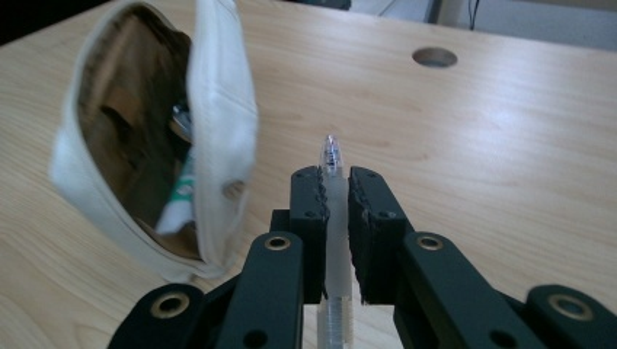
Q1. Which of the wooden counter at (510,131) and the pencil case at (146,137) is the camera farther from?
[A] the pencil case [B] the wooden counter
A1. B

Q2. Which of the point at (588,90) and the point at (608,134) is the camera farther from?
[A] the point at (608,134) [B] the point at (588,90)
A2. B

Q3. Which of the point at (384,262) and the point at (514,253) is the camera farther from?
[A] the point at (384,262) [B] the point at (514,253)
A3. B

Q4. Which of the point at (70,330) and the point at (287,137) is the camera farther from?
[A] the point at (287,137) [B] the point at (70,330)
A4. A

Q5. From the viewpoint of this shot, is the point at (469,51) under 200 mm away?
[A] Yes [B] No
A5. B

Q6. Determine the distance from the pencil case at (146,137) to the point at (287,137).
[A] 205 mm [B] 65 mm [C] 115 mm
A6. C

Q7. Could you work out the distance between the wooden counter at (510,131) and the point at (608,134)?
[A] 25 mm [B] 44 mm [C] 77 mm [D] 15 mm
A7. C

